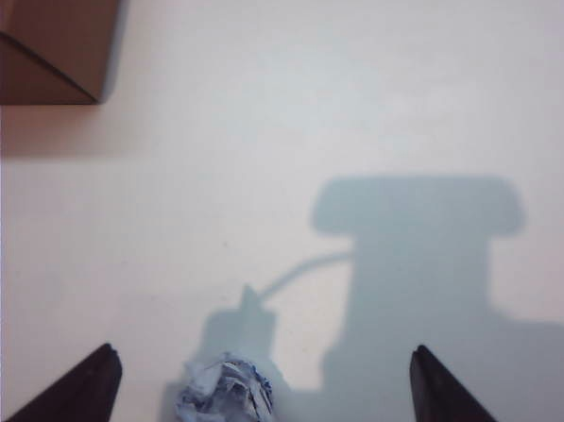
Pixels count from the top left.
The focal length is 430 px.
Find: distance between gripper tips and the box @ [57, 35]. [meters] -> 0.167 m.
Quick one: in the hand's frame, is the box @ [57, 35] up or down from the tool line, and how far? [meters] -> Up by 0.044 m.
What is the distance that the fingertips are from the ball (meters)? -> 0.073 m.
